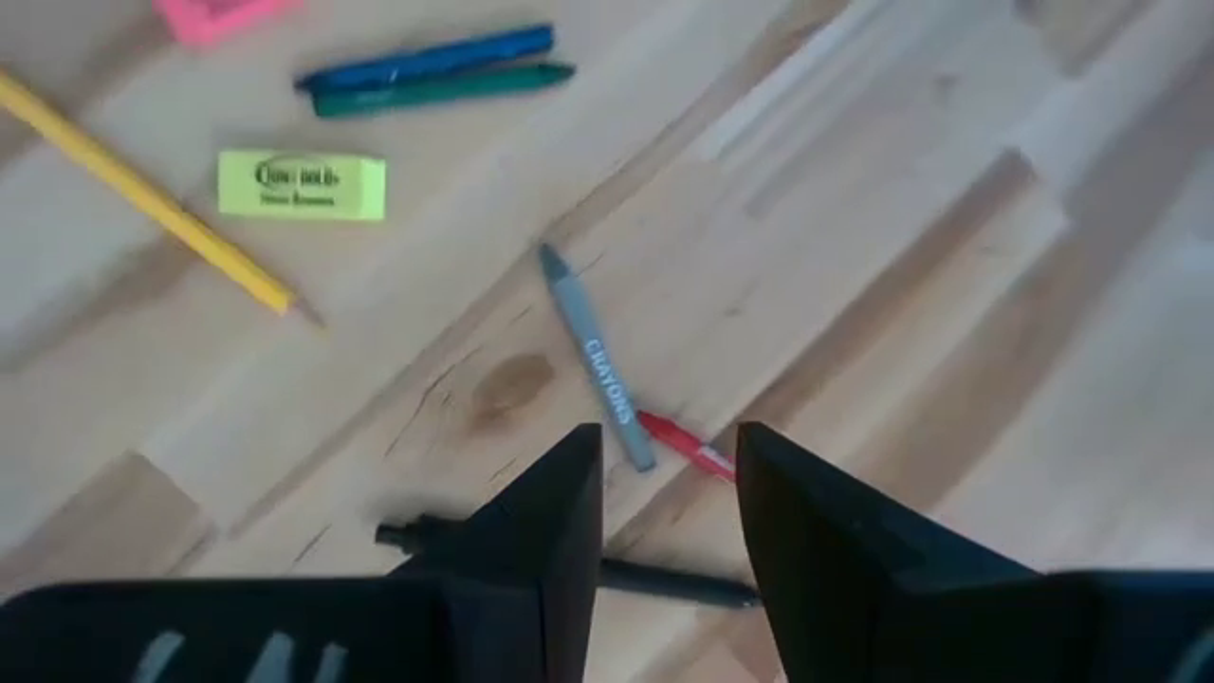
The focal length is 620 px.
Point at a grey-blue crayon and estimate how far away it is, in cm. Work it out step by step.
Pixel: (566, 291)
Edge pixels: (546, 245), (650, 469)
Span in pixels = sqrt((650 - 546)^2 + (469 - 245)^2) = 247 px
Real span ≈ 9.1 cm
Distance = focal length * real span / span in pixels = 620 * 9.1 / 247 = 22.8 cm
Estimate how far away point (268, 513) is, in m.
0.20
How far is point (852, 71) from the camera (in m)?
0.25
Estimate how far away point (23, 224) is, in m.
0.19
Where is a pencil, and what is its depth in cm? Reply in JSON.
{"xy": [31, 110], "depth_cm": 18.4}
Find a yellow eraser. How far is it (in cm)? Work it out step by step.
Pixel: (275, 183)
Edge pixels: (300, 219), (303, 153)
Span in pixels = sqrt((303 - 300)^2 + (219 - 153)^2) = 66 px
Real span ≈ 2.2 cm
Distance = focal length * real span / span in pixels = 620 * 2.2 / 66 = 20.7 cm
